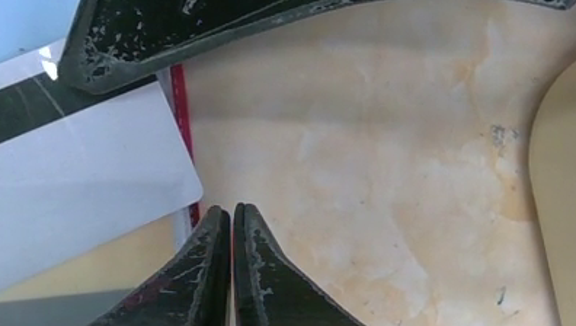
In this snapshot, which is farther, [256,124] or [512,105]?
[512,105]

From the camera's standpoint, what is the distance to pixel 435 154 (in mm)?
215

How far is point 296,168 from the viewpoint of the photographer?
0.199 m

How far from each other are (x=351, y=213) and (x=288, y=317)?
0.126m

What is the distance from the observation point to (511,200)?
22.7 cm

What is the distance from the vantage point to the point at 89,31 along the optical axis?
144 millimetres

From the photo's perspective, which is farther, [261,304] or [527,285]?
[527,285]

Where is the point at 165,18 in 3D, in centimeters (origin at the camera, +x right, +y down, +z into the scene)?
(-2.9, -3.4, 14.4)

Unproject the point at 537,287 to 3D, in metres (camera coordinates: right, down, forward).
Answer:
(0.090, 0.045, 0.237)

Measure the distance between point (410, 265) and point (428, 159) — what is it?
0.037 m

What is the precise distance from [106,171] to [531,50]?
150 millimetres

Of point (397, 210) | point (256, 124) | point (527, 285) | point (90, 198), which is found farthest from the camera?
point (527, 285)

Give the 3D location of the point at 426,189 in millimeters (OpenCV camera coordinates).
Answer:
(46, 9, 216)

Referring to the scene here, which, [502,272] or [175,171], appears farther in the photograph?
[502,272]

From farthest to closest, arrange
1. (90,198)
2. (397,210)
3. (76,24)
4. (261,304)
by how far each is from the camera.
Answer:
(397,210) → (90,198) → (76,24) → (261,304)

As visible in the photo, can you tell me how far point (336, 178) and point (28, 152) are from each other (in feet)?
0.311

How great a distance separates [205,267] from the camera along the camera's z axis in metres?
0.103

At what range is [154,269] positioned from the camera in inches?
6.91

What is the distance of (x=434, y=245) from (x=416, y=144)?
3.6cm

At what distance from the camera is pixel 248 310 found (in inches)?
3.47

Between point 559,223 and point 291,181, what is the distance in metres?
0.090

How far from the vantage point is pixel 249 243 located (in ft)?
0.380

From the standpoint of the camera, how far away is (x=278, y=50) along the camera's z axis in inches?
7.55
